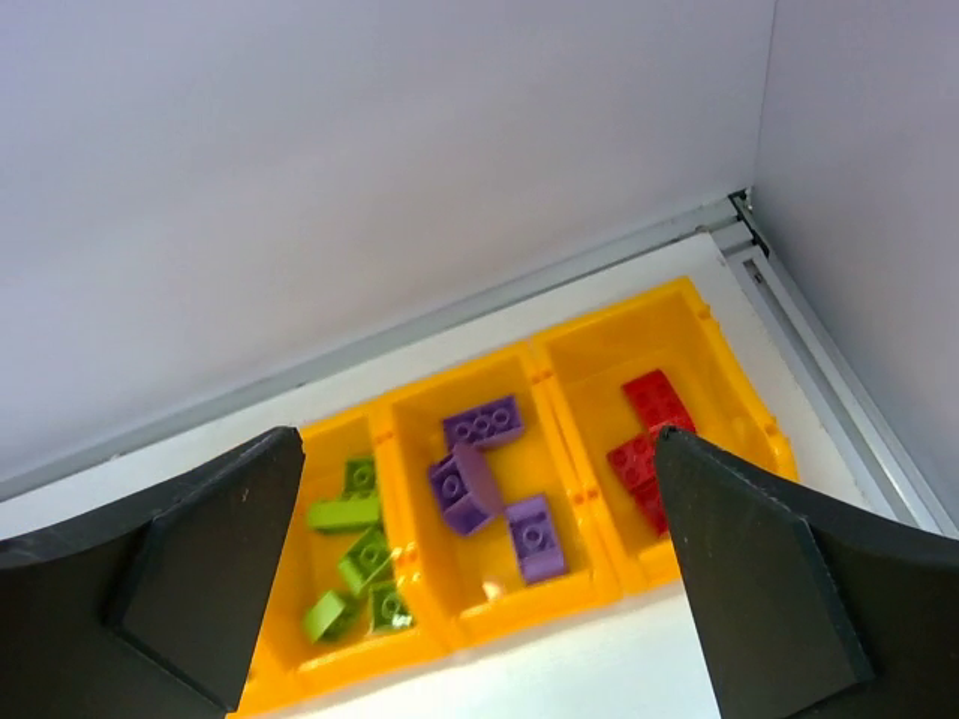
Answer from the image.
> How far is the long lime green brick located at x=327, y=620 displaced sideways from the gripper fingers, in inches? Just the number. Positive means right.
-4.1
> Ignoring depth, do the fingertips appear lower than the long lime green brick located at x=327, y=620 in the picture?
no
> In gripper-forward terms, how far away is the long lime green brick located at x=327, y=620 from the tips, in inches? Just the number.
2.0
